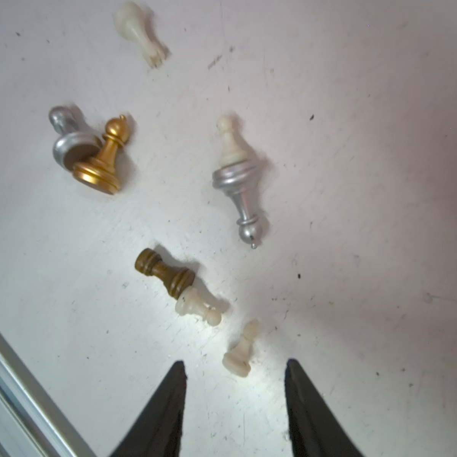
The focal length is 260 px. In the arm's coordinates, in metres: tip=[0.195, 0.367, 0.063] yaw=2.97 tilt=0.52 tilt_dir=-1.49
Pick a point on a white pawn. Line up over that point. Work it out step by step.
White pawn: at (239, 352)
Going straight down, the gripper lands at: (251, 328)
Offset right in the image ≈ -0.007 m
Offset up in the image ≈ -0.012 m
Image right, in the arm's axes = (cos(yaw), sin(yaw)) = (cos(2.97), sin(2.97)) = (-0.985, 0.171)
Image up, in the arm's axes = (-sin(yaw), cos(yaw)) = (-0.171, -0.985)
Move = offset right * image right + offset up * image up = -0.007 * (-0.985, 0.171) + (-0.012) * (-0.171, -0.985) = (0.009, 0.011) m
Goal = tip + move = (0.195, 0.367) + (0.009, 0.011) = (0.204, 0.378) m
Length of the move = sqrt(0.009^2 + 0.011^2) = 0.014 m
Lined up already (within 0.02 m)? 0.014 < 0.02, so yes
